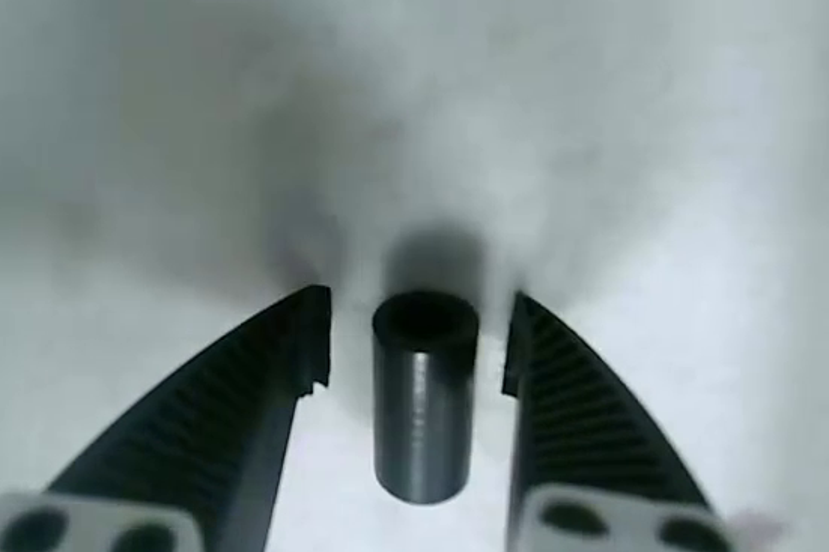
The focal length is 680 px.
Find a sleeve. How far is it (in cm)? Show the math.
Position in the image: (423, 420)
Edge pixels: (425, 291), (425, 504)
Size in the image = 504 − 291 = 213 px
Physical size ≈ 4.3 cm
Distance from the camera = focal length × physical size / size in the image = 680 × 4.3 / 213 = 13.7 cm
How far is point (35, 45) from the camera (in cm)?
12.8
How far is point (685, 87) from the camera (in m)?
0.124
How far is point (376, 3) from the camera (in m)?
0.121
